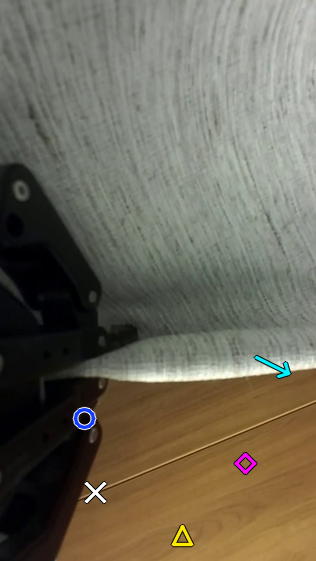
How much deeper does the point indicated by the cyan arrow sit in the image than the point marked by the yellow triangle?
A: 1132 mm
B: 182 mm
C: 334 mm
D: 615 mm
B
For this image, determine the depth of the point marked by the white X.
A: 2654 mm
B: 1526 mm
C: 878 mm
C
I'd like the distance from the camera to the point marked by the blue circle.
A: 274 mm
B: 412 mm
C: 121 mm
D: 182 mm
C
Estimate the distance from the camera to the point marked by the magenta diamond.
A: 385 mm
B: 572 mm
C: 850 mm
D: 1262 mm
C
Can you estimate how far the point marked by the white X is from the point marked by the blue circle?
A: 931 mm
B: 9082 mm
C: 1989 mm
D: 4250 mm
A
